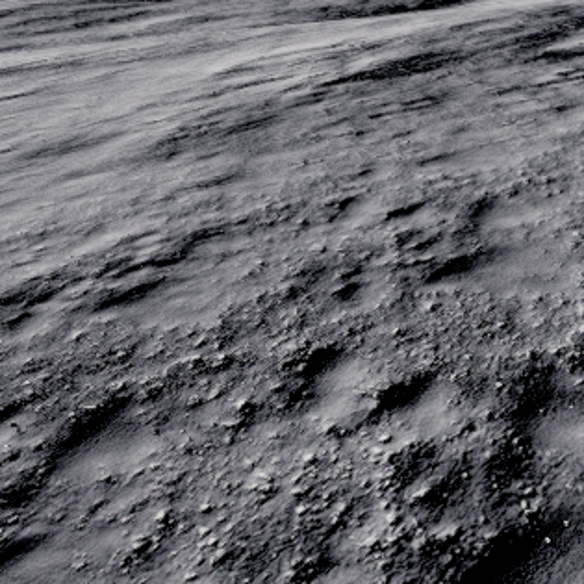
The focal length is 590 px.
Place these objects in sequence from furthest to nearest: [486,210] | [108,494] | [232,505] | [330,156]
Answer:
[330,156]
[486,210]
[108,494]
[232,505]

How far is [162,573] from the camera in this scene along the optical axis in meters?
4.22

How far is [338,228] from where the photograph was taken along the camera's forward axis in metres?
8.69

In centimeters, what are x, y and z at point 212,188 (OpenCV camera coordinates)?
(-132, -178, 1132)

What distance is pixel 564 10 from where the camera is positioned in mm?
26409

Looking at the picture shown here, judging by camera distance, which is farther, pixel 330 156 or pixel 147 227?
pixel 330 156

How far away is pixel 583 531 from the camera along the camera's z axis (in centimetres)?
368

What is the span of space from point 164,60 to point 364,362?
2584cm

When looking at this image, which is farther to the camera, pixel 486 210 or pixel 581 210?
pixel 486 210

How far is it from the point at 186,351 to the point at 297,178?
17.0ft

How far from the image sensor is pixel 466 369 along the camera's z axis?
213 inches

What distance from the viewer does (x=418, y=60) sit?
19758 millimetres

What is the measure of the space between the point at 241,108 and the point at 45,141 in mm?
5106

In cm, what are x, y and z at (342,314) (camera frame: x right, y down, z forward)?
(59, 27, 667)

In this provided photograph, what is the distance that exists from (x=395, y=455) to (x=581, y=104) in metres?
10.5

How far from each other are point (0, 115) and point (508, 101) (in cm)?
1626

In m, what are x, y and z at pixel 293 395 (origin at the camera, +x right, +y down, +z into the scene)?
(0.04, 1.00, 5.62)

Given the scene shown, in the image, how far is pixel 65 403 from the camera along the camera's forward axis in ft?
20.6

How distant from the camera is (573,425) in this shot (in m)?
4.52

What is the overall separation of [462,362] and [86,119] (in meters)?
16.4

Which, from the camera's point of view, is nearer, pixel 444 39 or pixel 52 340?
pixel 52 340

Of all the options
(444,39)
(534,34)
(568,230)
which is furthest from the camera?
(444,39)

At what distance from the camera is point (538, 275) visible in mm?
6549
